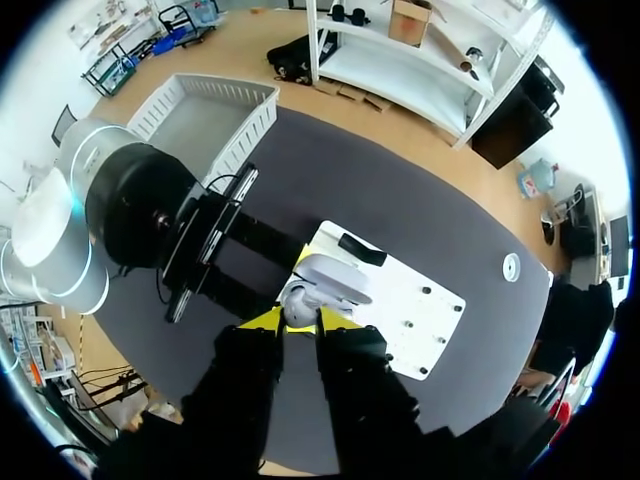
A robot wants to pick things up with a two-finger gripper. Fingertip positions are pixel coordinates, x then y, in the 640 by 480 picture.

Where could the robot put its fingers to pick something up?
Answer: [[335, 233], [382, 268]]

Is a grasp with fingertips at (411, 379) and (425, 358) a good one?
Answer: No

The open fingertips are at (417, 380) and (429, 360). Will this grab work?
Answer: Yes

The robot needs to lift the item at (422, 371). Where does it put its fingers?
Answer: [[417, 379], [428, 362]]

